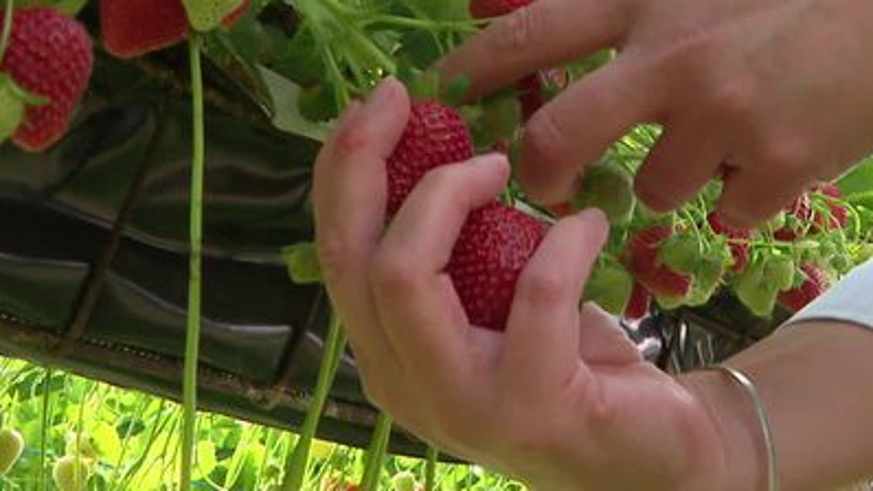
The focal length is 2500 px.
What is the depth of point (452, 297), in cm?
73.0
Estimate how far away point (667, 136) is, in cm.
79.7
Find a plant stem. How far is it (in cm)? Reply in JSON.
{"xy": [194, 275], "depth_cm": 78.8}
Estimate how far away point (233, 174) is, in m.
0.944
